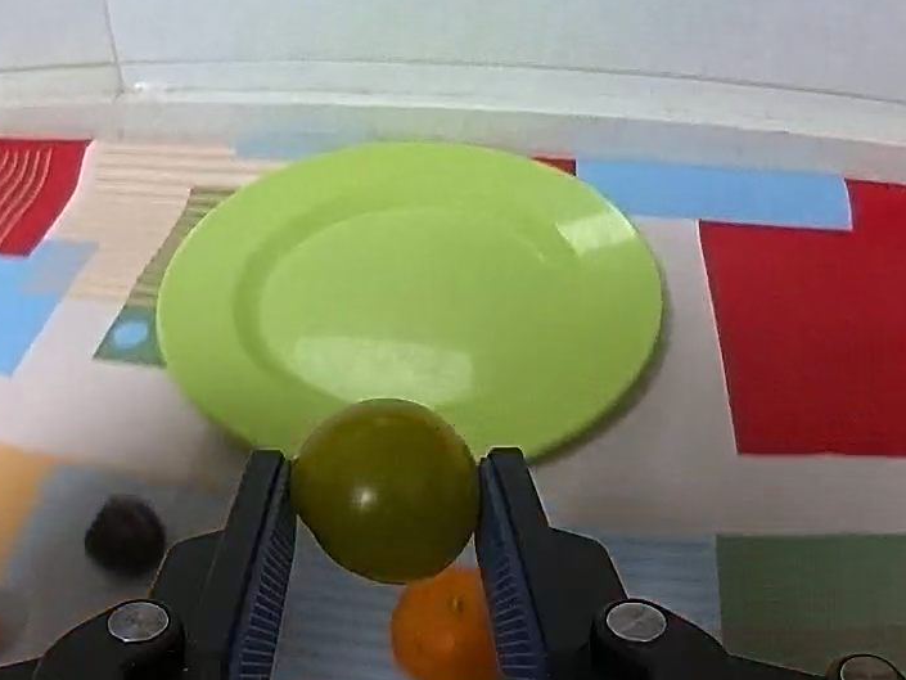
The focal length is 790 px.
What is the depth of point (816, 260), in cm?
35.8
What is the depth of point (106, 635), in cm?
7.0
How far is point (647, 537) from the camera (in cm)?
25.4
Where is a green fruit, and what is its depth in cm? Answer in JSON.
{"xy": [383, 480], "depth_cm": 10.5}
